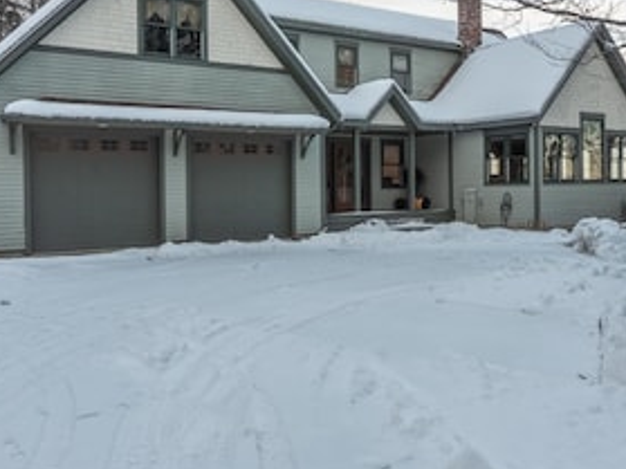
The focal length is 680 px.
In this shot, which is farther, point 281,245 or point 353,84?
point 353,84

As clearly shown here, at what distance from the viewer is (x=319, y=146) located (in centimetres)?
1526

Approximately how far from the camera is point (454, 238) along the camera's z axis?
47.3ft

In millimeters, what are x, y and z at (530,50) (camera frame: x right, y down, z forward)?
(6379, -5415, 19485)

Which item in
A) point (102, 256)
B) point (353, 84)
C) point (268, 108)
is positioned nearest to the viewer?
point (102, 256)

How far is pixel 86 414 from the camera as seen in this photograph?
415cm

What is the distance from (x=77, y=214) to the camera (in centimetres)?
1258

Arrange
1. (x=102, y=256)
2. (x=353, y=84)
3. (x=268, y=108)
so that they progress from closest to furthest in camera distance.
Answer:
1. (x=102, y=256)
2. (x=268, y=108)
3. (x=353, y=84)

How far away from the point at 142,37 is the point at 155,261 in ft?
15.3

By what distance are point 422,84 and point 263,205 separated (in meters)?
8.61

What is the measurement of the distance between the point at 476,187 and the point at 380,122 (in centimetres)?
345

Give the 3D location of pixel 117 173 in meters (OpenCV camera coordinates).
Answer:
(-3.67, -1.17, 12.89)

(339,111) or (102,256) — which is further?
(339,111)

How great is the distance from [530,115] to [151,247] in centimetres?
1009

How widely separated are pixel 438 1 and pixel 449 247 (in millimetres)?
6743

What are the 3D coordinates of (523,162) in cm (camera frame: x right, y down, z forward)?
(565, -195, 1802)

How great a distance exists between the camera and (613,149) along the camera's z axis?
19.8 meters

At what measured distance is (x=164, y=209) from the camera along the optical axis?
13276 mm

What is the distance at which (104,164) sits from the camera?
1278cm

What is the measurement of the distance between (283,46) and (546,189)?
8.12m

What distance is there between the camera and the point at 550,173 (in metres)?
18.0

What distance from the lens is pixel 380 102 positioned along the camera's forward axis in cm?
1729
